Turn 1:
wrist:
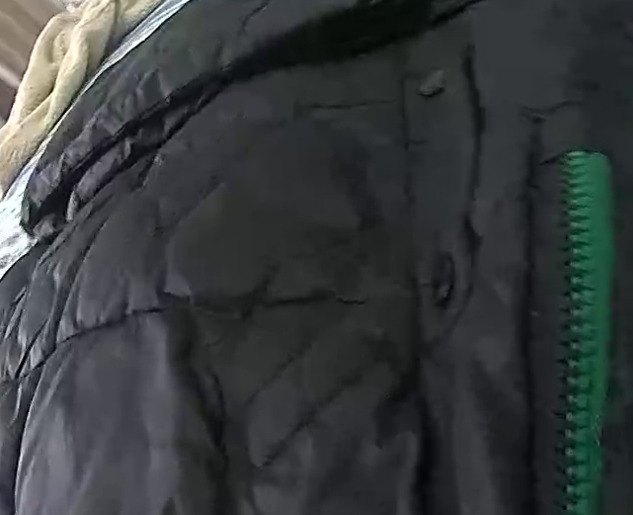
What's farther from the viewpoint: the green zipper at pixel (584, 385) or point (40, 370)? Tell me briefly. Point (40, 370), by depth.
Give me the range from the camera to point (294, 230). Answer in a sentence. Point (294, 230) sits about 203 millimetres away.
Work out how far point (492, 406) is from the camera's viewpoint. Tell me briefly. Looks like 116 millimetres.
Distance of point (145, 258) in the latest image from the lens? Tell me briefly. Maybe 247 millimetres.
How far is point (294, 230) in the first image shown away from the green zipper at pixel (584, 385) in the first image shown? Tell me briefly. Around 118 millimetres, point to point.
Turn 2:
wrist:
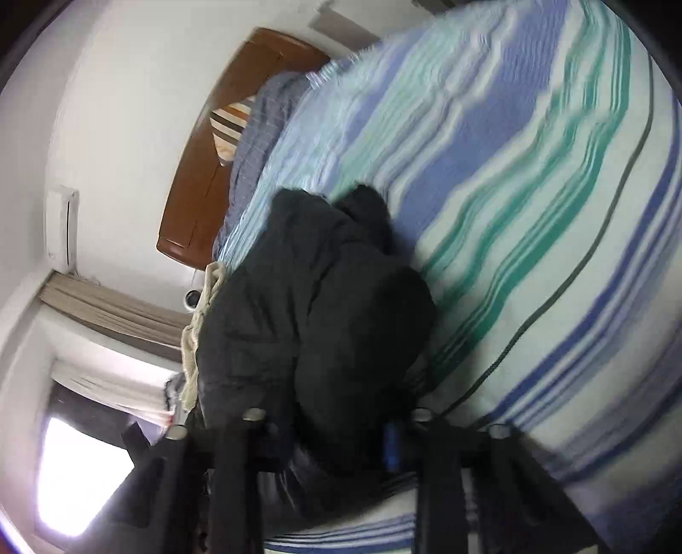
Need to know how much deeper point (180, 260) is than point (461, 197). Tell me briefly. Something like 1714 millimetres.
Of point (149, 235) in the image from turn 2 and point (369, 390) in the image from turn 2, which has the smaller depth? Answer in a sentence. Point (369, 390) in the image from turn 2 is nearer the lens.
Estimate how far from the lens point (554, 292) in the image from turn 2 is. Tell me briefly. Maybe 60 millimetres.
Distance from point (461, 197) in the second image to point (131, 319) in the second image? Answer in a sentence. My estimate is 2691 millimetres.
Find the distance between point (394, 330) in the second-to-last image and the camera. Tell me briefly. 154 millimetres, roughly.
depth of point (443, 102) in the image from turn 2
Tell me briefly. 136 millimetres from the camera.
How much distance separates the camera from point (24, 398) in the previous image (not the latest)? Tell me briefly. Estimated at 263 millimetres.
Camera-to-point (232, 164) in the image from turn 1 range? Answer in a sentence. Its depth is about 256 millimetres.
